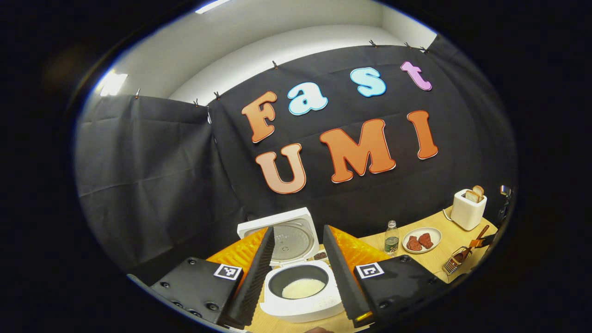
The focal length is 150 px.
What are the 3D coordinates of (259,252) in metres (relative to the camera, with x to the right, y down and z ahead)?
(-0.028, 0.074, 0.096)

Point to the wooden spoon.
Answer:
(484, 230)

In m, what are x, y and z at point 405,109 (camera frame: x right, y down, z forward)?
(0.595, -0.365, 0.581)

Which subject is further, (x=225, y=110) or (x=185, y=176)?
(x=225, y=110)

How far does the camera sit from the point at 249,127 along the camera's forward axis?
36.87 inches

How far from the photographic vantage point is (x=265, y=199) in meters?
0.978

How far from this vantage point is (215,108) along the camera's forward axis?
1054 millimetres

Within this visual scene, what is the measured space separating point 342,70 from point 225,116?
926 millimetres

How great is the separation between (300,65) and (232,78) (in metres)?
0.757

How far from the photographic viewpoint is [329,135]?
2.463 ft

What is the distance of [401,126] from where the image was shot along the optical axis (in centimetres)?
60.5

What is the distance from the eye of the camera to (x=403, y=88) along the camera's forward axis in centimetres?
55.5

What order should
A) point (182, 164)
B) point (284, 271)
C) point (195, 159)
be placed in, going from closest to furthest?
1. point (284, 271)
2. point (182, 164)
3. point (195, 159)

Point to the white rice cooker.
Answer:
[300, 307]

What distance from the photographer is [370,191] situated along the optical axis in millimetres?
703

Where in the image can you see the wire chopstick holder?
(454, 264)

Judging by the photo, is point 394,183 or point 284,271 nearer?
point 284,271

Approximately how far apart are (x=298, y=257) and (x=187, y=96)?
83.85 inches

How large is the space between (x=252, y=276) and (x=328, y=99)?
0.866m

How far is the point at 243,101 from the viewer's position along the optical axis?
94.0 cm
